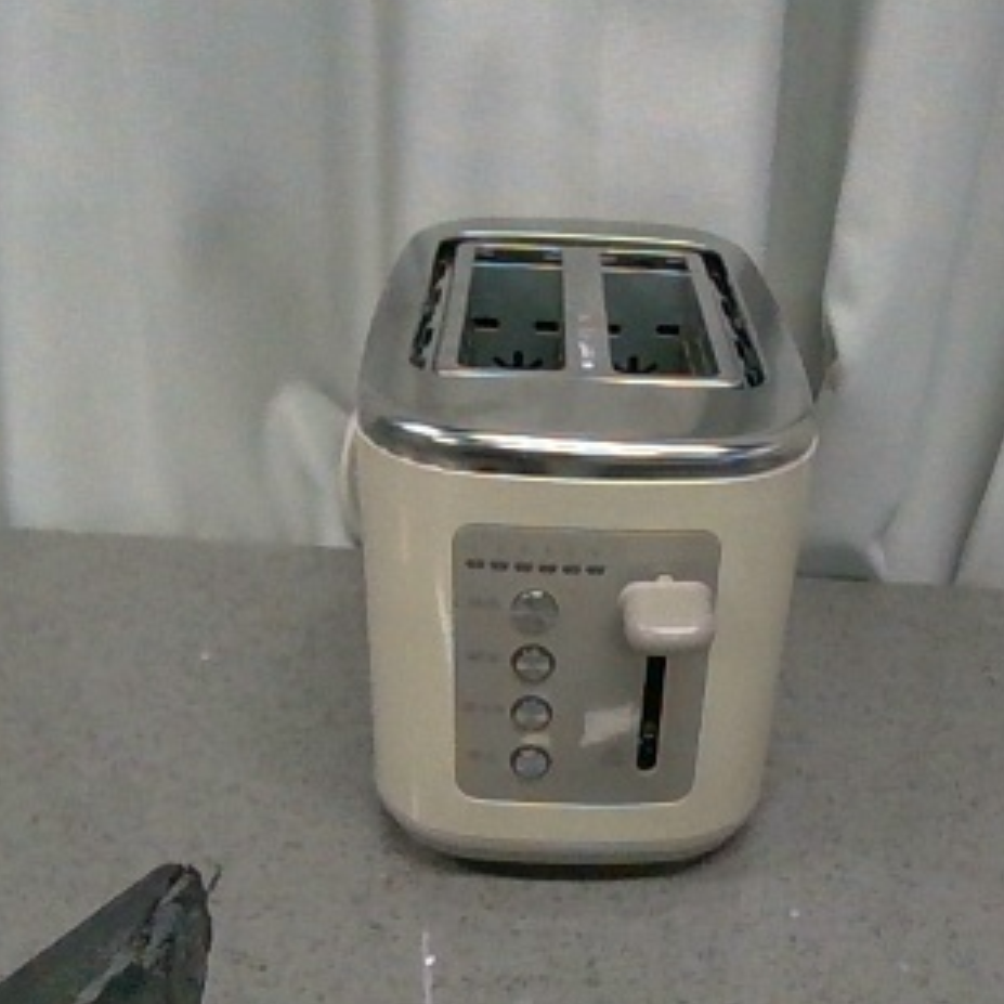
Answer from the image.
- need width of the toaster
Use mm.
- 140 millimetres
